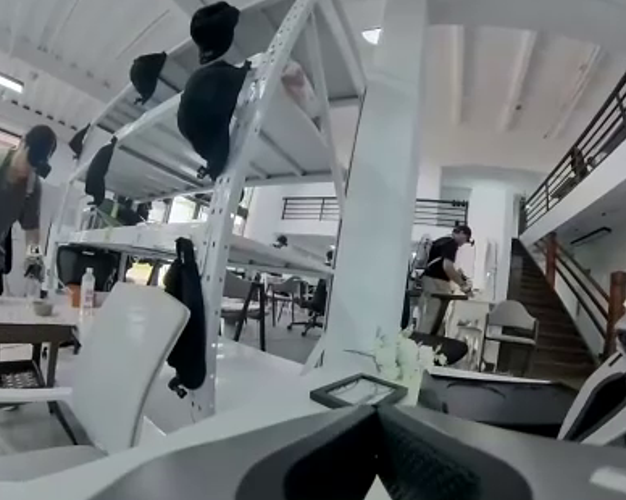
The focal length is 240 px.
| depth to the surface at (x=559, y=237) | 3.3 m. |
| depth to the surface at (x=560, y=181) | 3.2 m. |
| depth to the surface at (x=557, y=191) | 3.3 m. |
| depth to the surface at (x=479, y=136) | 5.1 m. |
